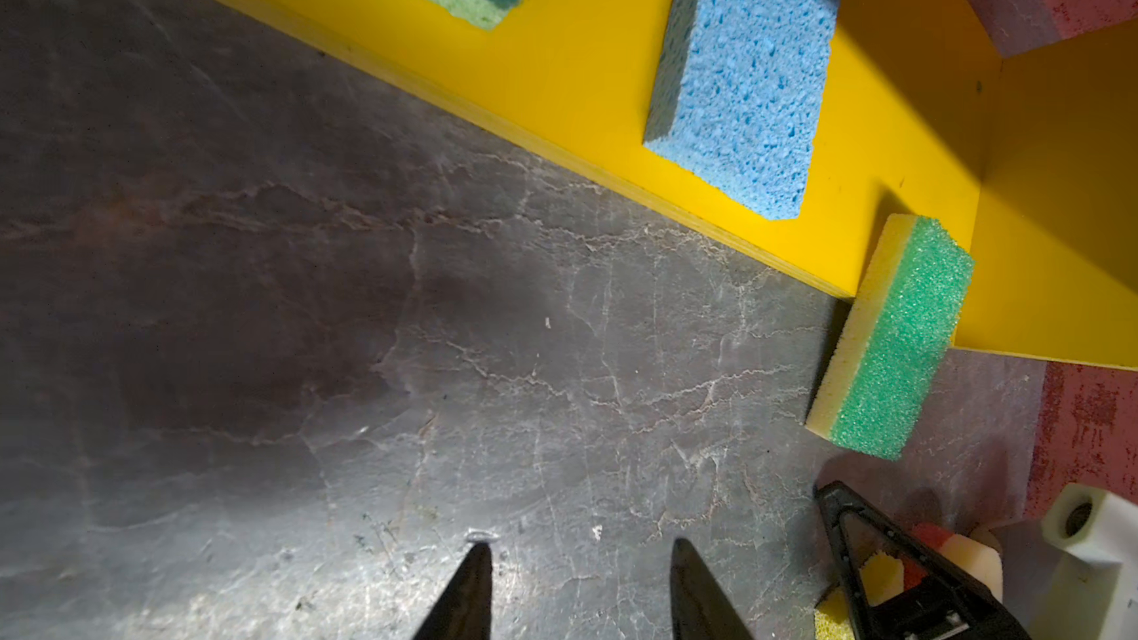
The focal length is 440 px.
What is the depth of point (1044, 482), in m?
0.504
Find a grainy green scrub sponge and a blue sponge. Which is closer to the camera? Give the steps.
Grainy green scrub sponge: at (906, 309), depth ~ 22.9 cm
Blue sponge: at (740, 79), depth ~ 15.8 cm
Depths: 15.8 < 22.9
Closer to the camera: blue sponge
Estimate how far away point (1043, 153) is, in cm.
29.0
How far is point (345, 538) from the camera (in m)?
0.125
